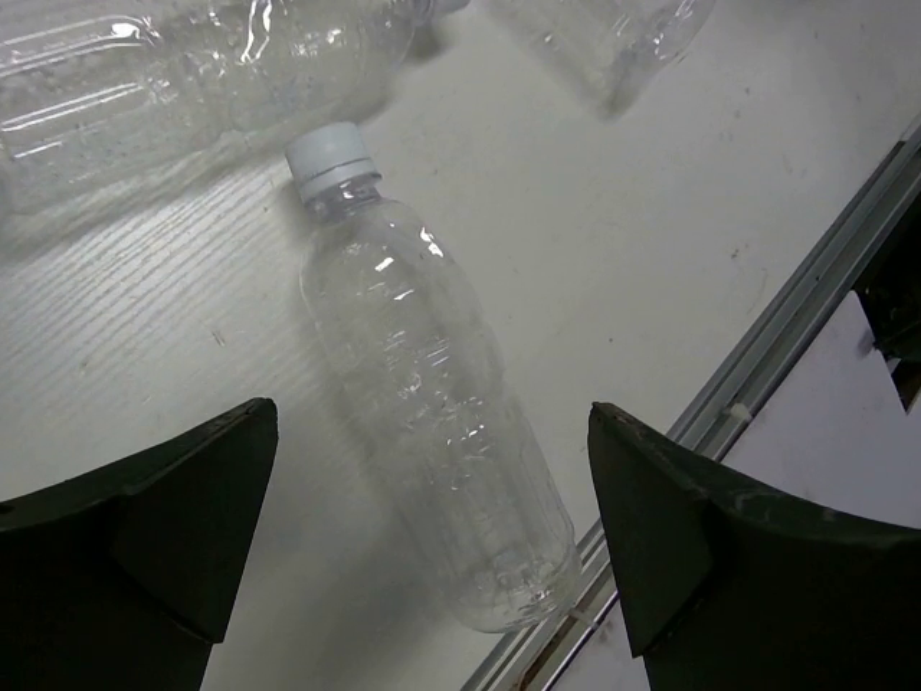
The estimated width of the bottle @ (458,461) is 75mm.
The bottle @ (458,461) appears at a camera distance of 273mm.
